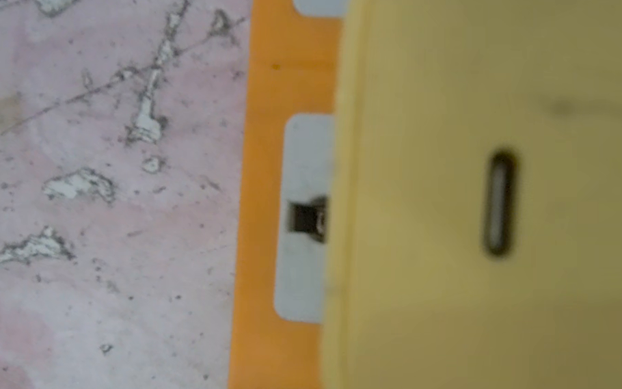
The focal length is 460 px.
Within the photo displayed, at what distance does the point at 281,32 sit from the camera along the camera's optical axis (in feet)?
0.27

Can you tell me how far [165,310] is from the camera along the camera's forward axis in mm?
117

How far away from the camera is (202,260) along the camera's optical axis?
11.7 centimetres

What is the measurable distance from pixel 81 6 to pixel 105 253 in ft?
0.20

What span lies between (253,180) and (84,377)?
0.248 feet

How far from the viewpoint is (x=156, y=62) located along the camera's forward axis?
12.5cm

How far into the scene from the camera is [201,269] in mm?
116

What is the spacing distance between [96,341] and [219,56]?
2.91 inches

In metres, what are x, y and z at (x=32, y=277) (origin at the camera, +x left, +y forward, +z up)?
(0.071, 0.123, -0.021)

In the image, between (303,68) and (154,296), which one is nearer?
(303,68)

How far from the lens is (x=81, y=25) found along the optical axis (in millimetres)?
129

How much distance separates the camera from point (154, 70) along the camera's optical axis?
0.12m

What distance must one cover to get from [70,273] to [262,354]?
0.07m

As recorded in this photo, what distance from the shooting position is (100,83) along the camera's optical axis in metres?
0.13

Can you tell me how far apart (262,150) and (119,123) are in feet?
0.20

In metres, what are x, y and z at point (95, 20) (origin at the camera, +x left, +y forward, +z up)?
(0.054, 0.129, 0.040)

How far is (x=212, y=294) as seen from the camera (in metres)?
0.12

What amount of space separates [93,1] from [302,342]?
10.1 cm

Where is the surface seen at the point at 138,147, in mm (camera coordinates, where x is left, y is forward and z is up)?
(43, 123, 10)

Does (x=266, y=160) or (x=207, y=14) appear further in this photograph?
(x=207, y=14)
